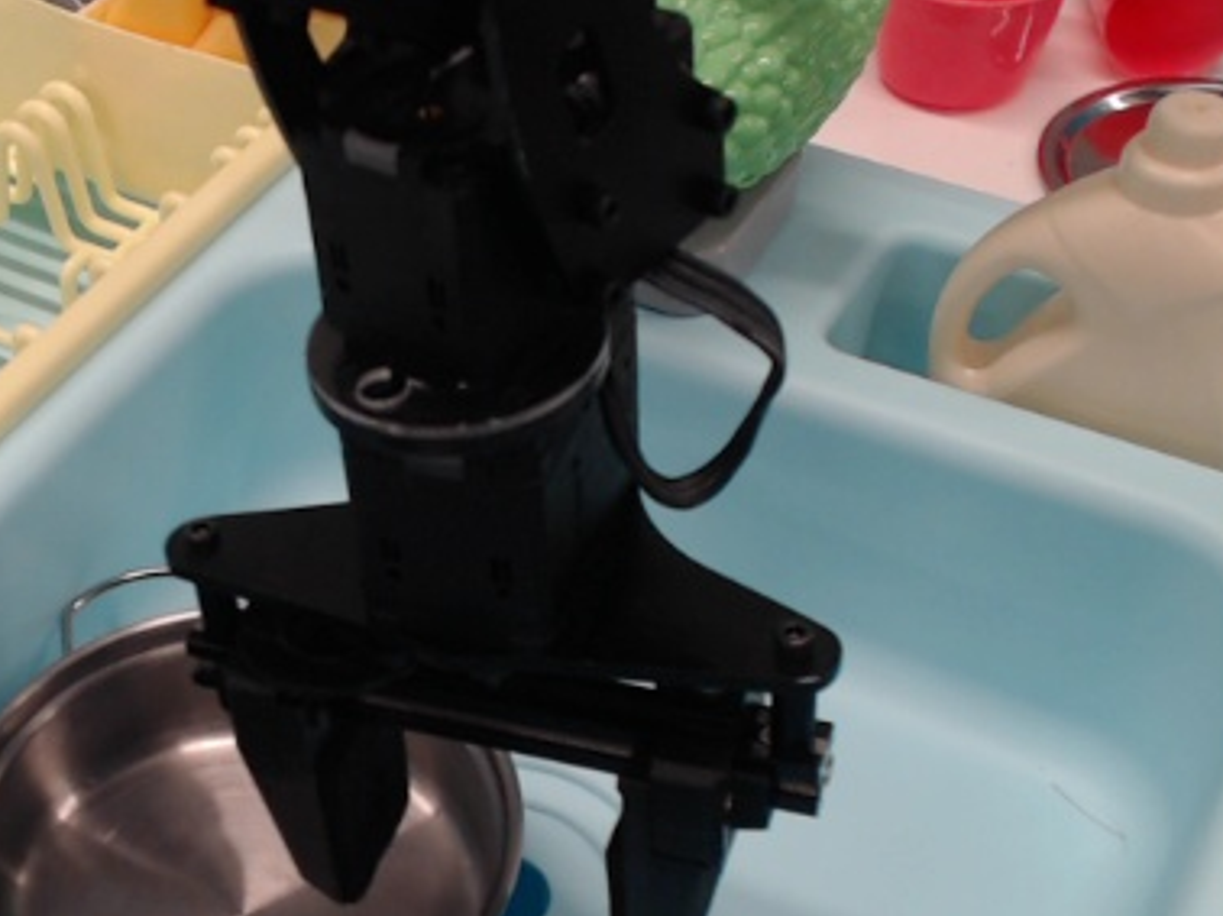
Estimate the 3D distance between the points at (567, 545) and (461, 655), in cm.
2.2
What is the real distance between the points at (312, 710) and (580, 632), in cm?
4.7
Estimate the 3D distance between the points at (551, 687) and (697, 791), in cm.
3.0
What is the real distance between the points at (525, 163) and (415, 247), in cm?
2.2
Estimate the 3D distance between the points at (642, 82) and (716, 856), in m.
0.114
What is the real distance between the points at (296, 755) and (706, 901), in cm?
6.6
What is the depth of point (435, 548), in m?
0.269
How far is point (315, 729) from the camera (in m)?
0.304
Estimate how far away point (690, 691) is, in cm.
28.1
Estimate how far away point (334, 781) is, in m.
0.316
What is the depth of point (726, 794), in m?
0.279
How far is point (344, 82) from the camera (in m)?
0.243
